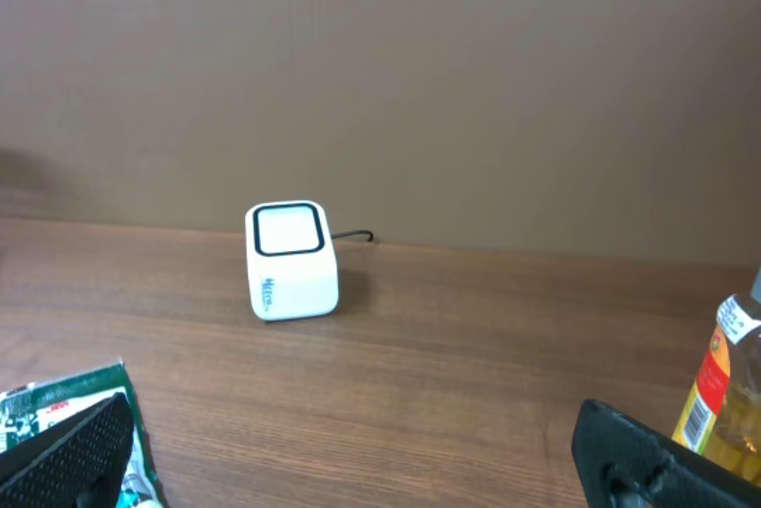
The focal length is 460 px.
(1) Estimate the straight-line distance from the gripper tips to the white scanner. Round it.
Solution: I'd put it at 37 cm.
